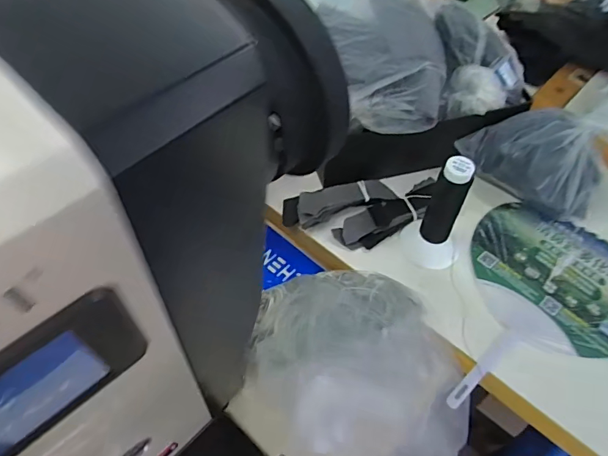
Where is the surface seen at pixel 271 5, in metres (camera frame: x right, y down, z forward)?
(-0.014, -0.098, 0.207)

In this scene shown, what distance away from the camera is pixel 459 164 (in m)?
0.47

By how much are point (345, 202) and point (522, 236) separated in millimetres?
232

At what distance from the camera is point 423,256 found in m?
0.57

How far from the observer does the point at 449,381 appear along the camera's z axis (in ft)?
1.56

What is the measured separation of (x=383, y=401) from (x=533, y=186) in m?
0.35

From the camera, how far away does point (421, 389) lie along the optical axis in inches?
18.03

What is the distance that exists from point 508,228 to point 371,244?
0.18 m

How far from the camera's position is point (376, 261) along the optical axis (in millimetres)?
557

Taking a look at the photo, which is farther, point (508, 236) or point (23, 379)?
point (508, 236)

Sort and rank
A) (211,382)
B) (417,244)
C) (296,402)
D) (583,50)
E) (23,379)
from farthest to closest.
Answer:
1. (583,50)
2. (417,244)
3. (211,382)
4. (296,402)
5. (23,379)

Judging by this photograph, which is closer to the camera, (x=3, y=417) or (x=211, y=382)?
(x=3, y=417)

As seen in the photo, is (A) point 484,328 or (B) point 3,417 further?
(A) point 484,328

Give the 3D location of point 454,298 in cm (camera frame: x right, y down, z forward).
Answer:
(17.5, 8.2, 52.3)

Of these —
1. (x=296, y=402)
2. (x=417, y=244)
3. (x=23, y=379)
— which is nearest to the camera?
(x=23, y=379)

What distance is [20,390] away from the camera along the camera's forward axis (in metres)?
0.18

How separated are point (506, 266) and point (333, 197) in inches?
9.11

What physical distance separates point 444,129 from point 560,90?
0.898ft

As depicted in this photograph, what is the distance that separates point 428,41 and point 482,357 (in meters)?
0.37

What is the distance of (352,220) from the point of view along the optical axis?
582mm

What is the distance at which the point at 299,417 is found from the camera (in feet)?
1.37

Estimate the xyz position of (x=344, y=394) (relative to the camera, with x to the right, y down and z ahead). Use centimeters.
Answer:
(3.8, 15.2, 41.3)

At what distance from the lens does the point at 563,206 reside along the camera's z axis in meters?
0.58
